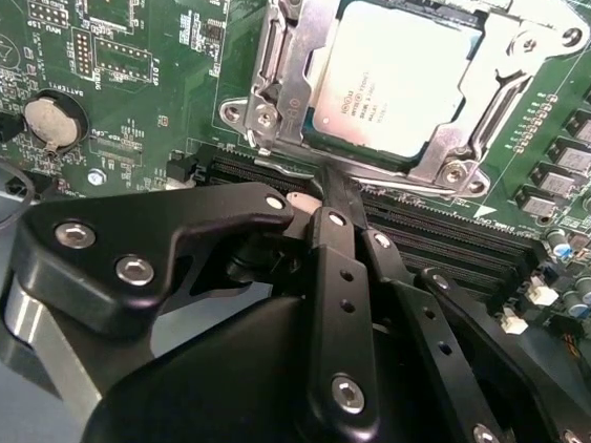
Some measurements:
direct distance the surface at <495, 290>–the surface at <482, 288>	6 mm
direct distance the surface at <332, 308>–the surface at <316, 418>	25 mm
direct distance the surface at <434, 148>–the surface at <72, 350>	120 mm
